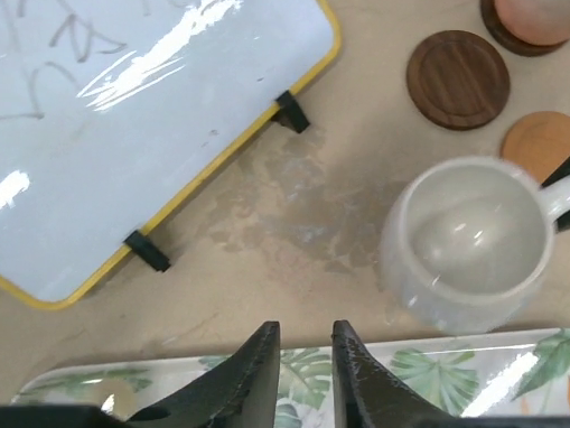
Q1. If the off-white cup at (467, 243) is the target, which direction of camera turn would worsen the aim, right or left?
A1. left

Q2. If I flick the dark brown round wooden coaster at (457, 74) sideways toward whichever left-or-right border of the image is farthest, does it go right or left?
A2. left

